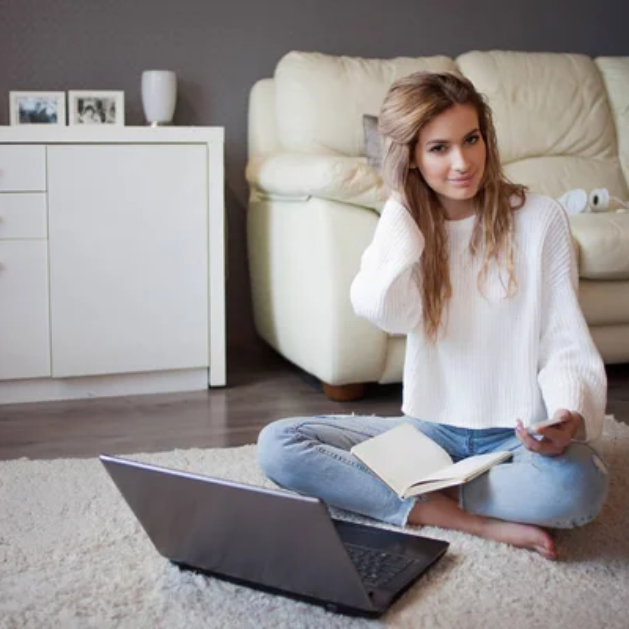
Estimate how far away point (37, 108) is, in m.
3.146
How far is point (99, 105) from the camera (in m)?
3.184
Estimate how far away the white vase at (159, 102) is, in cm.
318.2
